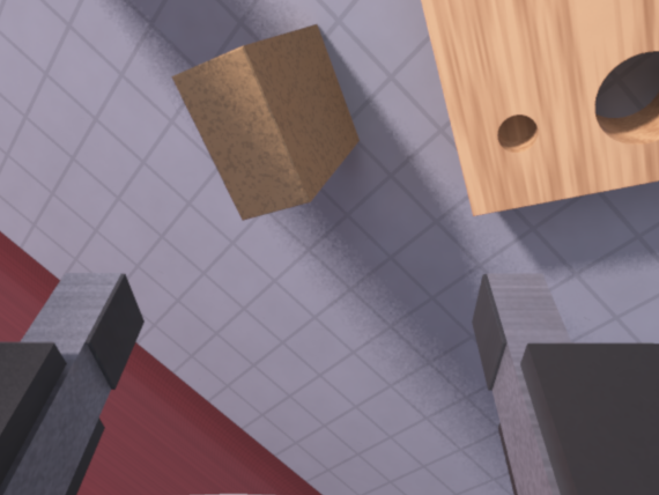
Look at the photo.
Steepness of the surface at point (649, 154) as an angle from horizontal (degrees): 0
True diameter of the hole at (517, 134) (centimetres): 2
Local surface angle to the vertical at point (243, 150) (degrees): 90
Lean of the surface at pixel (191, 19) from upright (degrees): 90
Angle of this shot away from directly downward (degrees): 33
